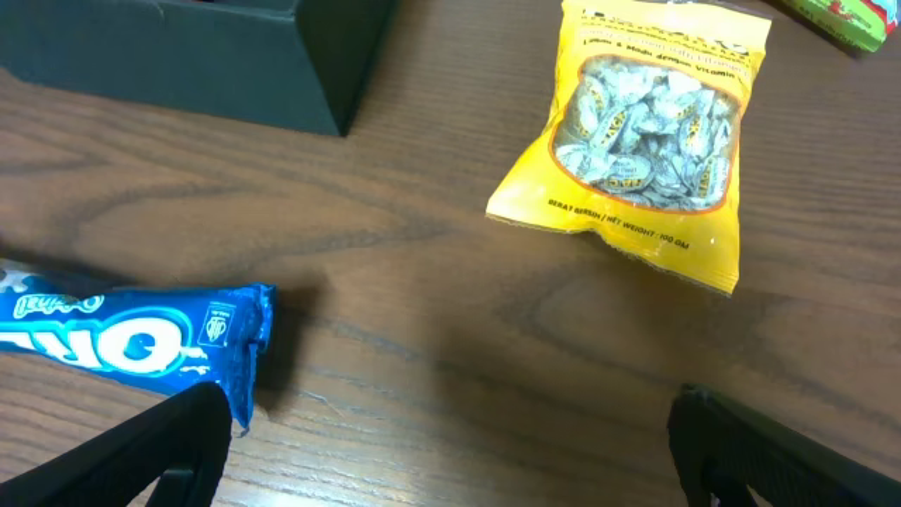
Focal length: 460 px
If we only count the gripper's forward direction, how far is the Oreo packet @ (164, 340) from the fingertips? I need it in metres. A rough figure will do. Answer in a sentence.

Moving straight along its axis, the tool tip reaches the level of the Oreo packet @ (164, 340) after 0.07 m.

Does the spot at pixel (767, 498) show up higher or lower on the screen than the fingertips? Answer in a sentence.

In the picture, the spot at pixel (767, 498) appears lower than the fingertips.

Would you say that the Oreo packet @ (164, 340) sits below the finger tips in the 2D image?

No.

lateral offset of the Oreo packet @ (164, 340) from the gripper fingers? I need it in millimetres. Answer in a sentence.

The lateral move that lines the hand up with the Oreo packet @ (164, 340) is 105 mm left.

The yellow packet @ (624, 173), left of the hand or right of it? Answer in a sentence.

To grasp the yellow packet @ (624, 173), the jaws have to slide right.

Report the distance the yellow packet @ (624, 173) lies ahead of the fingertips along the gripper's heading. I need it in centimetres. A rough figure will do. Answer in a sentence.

The forward offset of the yellow packet @ (624, 173) from the gripper's fingertips along the gripper's axis is 13 cm.

